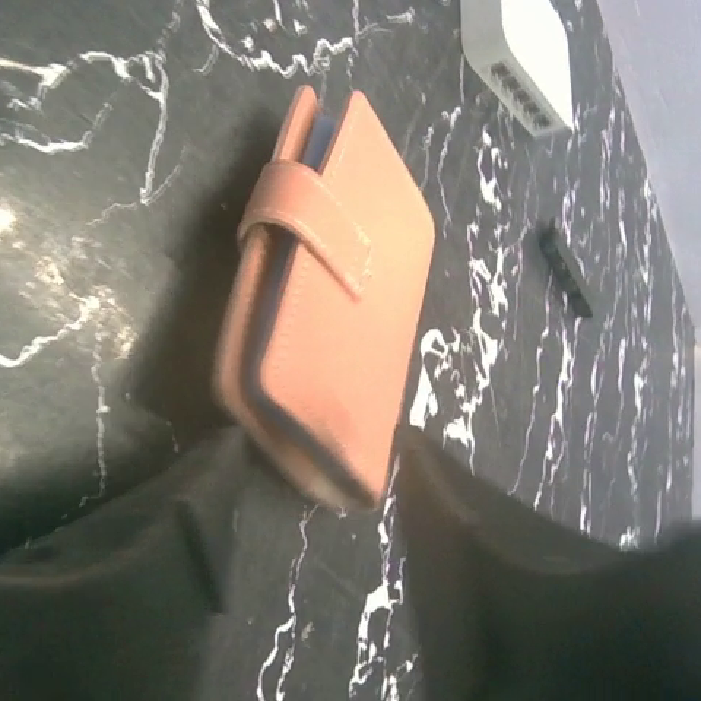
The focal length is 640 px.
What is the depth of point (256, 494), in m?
0.17
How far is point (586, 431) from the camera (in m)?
0.41
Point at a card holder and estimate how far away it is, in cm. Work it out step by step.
Location: (339, 227)
Edge pixels: (289, 480), (363, 96)
Size in the image = √((363 − 289)² + (480 − 96)²) = 391 px
Real size ≈ 11.2 cm
Distance from the camera = focal length × real size ÷ size in the image = 640 × 11.2 ÷ 391 = 18.3 cm
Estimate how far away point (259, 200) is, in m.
0.15
